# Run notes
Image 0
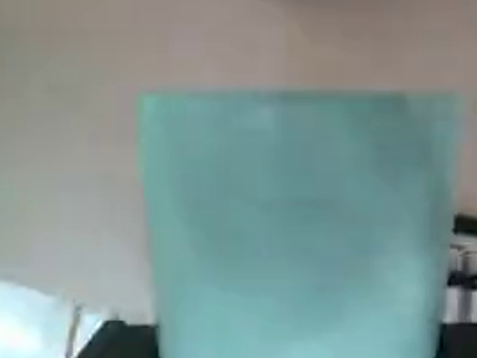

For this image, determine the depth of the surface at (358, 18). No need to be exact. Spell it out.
Twenty-eight centimetres.
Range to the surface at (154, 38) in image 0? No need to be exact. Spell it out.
Thirty-two centimetres.
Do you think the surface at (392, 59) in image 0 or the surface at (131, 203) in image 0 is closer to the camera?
The surface at (392, 59) in image 0.
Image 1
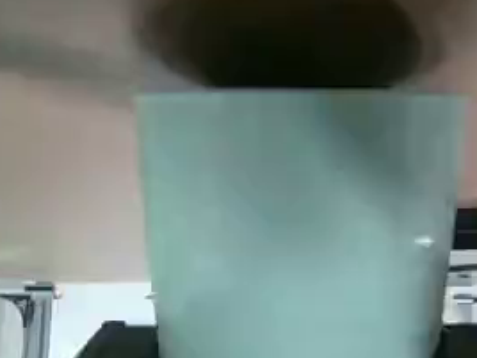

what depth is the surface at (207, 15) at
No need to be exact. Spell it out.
Thirteen centimetres.
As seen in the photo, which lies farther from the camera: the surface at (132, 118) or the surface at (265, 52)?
The surface at (132, 118).
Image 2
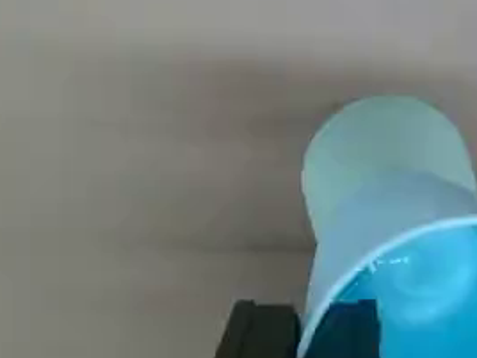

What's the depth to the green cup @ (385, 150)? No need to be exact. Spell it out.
Twenty-six centimetres.
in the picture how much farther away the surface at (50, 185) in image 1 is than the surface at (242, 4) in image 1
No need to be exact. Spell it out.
Eighteen centimetres.
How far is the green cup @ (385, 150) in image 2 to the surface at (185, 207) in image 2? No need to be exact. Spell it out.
Ten centimetres.
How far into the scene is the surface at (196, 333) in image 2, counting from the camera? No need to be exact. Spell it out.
Thirty-four centimetres.
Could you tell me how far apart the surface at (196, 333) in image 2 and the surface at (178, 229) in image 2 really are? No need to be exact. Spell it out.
Five centimetres.
